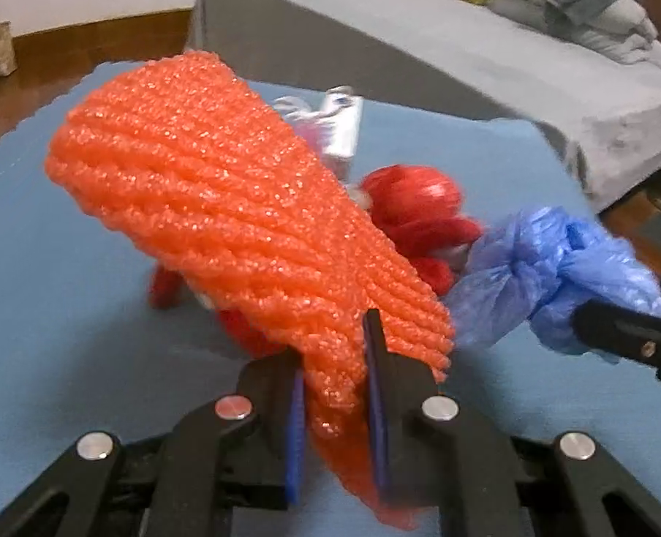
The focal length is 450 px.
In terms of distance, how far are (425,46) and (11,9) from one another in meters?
2.015

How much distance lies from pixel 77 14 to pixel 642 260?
2692 mm

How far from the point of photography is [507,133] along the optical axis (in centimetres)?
49.6

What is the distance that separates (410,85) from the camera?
958 mm

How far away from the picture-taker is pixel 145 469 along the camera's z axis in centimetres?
6.8

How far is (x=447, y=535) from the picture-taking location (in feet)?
0.183

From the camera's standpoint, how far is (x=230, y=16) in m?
1.534

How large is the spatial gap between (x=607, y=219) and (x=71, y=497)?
1.639m

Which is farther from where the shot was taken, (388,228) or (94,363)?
(388,228)

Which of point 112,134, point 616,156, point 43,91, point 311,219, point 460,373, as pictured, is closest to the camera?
point 112,134

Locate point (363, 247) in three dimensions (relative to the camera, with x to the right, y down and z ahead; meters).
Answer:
(0.010, -0.006, 0.140)

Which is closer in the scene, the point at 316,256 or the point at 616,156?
the point at 316,256

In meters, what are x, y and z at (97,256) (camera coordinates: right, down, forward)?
(-0.153, -0.004, 0.268)

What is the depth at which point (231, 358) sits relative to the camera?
9.14 inches

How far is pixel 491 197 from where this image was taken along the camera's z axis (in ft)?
1.250

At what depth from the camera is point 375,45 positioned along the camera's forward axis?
1000 millimetres

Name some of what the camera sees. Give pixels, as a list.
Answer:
- orange foam net [223, 204]
